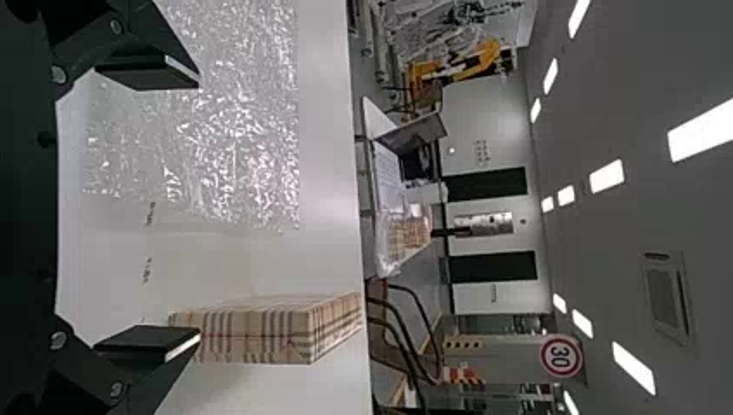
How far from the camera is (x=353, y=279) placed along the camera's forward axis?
2.017 feet

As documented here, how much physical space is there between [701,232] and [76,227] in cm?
396.9

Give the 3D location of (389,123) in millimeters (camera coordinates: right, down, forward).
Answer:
(71, -337, 1539)

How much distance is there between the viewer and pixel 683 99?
10.128ft

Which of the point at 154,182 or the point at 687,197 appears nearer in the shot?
the point at 154,182

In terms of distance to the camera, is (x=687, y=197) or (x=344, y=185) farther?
(x=687, y=197)

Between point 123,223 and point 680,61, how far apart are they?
162.37 inches

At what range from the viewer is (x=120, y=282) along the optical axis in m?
0.23

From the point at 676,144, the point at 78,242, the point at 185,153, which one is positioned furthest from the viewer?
the point at 676,144

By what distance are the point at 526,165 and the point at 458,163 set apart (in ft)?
5.09

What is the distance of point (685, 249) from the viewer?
3255mm

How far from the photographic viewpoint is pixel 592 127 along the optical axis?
542.0 cm

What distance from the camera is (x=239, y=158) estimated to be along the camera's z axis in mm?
315

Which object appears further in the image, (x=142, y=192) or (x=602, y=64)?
(x=602, y=64)

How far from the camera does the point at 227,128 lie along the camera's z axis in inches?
12.02

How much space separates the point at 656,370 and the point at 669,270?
4.347 feet

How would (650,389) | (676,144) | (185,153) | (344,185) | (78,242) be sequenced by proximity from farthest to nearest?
1. (650,389)
2. (676,144)
3. (344,185)
4. (185,153)
5. (78,242)

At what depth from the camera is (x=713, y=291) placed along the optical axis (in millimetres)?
2909

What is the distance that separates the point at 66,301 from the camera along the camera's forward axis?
194 millimetres

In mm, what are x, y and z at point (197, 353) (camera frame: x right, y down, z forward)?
(-113, 96, 242)

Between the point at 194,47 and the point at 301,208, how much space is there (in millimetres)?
231

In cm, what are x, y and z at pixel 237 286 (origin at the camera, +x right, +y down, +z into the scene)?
(-11.9, 7.1, 33.0)

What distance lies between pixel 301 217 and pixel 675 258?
4149 mm
